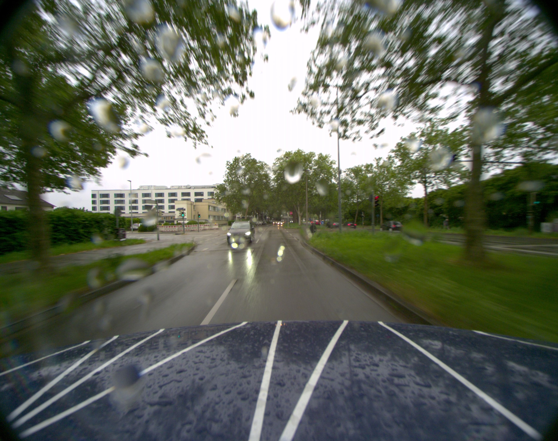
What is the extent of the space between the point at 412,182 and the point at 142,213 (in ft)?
295

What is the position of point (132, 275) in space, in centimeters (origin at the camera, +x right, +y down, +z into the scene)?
(-453, 162, 602)

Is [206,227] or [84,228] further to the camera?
[206,227]

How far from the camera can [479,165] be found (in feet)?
15.6

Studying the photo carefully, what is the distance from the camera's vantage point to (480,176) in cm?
475

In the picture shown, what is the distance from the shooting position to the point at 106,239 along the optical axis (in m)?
16.3

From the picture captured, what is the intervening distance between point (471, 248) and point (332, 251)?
482 centimetres

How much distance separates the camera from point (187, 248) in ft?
39.1

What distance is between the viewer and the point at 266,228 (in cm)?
3967

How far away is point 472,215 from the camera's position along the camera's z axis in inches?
191

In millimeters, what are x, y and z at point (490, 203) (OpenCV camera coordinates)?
(22050, -2033, 20513)

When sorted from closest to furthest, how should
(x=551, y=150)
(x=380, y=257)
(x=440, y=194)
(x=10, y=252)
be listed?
(x=380, y=257) → (x=10, y=252) → (x=551, y=150) → (x=440, y=194)

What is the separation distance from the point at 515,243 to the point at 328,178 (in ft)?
105

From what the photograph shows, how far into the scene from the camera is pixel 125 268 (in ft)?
21.8

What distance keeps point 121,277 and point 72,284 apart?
3.22 ft

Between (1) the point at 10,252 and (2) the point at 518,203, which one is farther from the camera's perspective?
(2) the point at 518,203

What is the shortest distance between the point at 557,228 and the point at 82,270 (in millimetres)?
31532

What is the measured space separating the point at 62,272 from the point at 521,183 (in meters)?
32.3

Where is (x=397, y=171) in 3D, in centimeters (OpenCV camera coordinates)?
(1711, -742, 2866)

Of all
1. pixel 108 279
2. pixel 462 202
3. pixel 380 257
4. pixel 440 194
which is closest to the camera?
pixel 108 279

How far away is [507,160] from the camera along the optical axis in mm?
16454

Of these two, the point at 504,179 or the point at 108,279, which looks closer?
the point at 108,279

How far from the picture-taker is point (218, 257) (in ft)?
31.5
